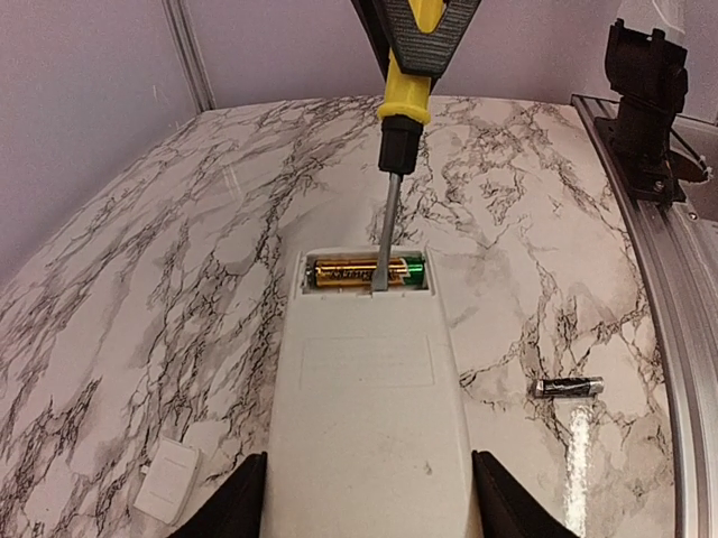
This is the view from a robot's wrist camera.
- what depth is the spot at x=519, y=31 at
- 465 millimetres from the camera.
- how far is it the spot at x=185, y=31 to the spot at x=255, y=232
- Roughly 595 millimetres in a straight line.
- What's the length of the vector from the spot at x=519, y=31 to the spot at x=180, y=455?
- Around 655 millimetres, point to point.
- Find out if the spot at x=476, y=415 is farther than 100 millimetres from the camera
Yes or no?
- yes
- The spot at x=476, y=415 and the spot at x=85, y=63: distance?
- They're about 718 millimetres apart.
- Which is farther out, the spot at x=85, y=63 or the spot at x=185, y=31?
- The spot at x=185, y=31 is deeper.
